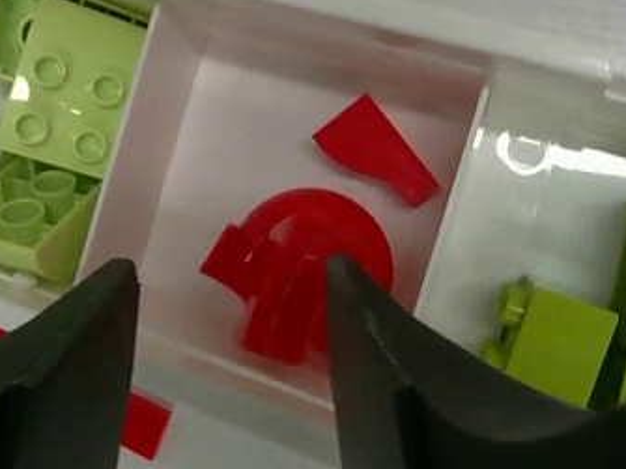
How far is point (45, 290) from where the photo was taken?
0.620 feet

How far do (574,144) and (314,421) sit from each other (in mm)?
101

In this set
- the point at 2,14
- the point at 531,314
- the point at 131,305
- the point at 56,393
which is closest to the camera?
the point at 56,393

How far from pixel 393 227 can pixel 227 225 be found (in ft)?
0.164

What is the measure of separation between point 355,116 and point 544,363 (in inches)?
3.02

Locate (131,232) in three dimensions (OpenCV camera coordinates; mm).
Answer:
(-53, -1, 214)

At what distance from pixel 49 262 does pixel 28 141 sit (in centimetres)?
3.2

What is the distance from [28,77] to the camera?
0.189 metres

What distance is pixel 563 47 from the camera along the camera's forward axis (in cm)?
14.8

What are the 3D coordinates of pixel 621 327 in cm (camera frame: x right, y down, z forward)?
(7.2, 2.2, 18.0)

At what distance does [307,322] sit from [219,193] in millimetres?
50

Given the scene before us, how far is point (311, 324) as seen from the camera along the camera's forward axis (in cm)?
20.0

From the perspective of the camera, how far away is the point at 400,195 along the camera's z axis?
0.698ft

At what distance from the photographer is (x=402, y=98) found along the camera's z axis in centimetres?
20.8

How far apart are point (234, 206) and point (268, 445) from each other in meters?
0.073

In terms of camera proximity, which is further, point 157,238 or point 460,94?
point 157,238

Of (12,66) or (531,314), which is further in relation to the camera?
(12,66)

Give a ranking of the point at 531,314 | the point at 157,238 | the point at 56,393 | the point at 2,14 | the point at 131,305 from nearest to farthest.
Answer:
the point at 56,393
the point at 131,305
the point at 531,314
the point at 2,14
the point at 157,238

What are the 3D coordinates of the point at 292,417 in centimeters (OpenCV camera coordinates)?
(-0.5, 4.2, 17.5)

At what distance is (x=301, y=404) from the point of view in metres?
0.178

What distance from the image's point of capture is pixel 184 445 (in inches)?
9.19

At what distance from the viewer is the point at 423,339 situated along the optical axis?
10.1 cm
